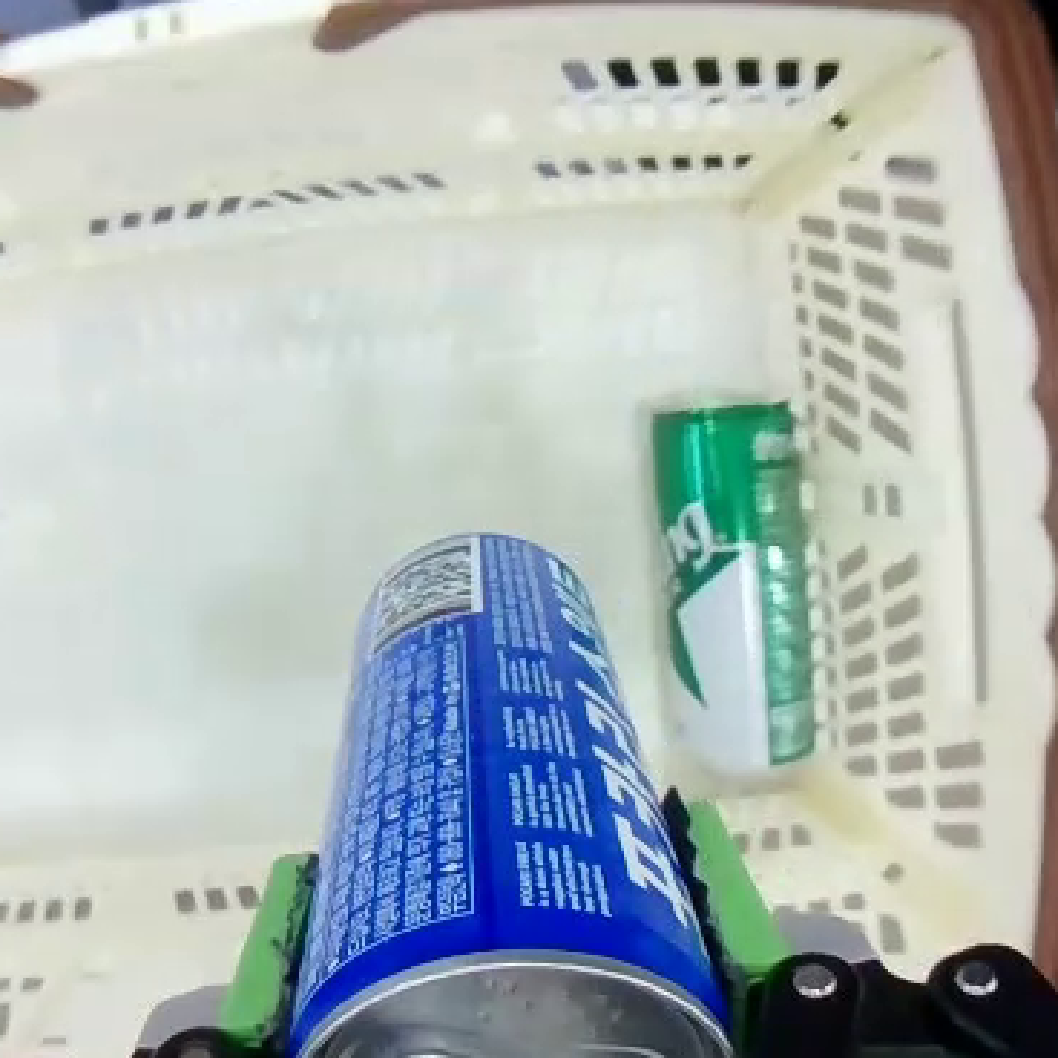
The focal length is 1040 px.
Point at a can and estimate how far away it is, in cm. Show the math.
Location: (725, 464)
Endpoints: (724, 407), (747, 774)
Size in the image = sqrt((747 - 724)^2 + (774 - 407)^2) = 368 px
Physical size: about 12.7 cm
Distance = focal length * physical size / size in the image = 1040 * 12.7 / 368 = 35.9 cm
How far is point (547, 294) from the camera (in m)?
0.380
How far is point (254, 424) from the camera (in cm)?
38.6
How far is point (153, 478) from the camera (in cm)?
38.9
